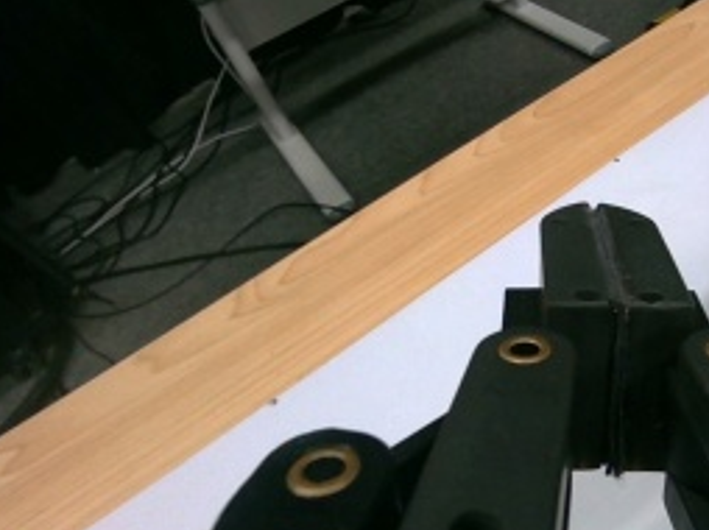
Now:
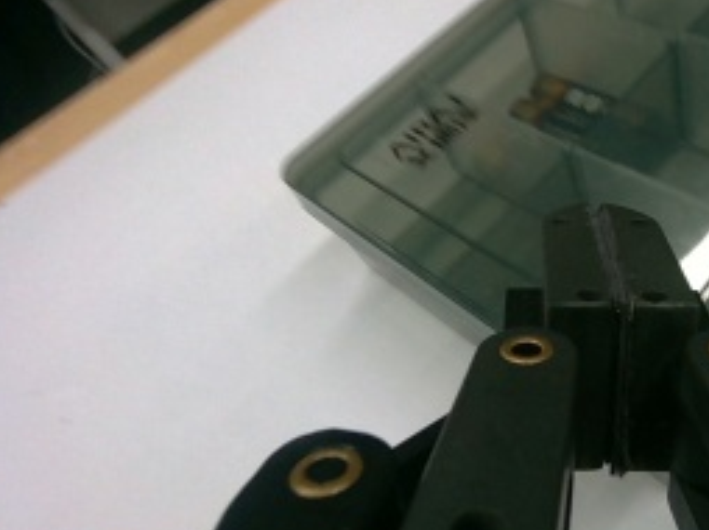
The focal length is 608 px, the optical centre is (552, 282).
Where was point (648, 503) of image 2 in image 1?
out of view
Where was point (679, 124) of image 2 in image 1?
out of view
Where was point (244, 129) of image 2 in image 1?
hidden
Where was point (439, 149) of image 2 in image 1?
out of view
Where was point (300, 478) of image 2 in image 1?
on the gripper
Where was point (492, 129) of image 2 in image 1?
out of view
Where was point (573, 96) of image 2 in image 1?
out of view
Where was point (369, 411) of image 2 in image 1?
out of view
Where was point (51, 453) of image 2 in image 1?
out of view
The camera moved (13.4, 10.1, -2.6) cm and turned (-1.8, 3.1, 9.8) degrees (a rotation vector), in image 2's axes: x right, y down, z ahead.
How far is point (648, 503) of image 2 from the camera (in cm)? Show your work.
Match in image 1: out of view, so can't triangulate
Depth by eye ≈ 14.3 cm
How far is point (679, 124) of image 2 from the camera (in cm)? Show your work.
Match in image 1: out of view, so can't triangulate
Depth by eye ≈ 18.8 cm
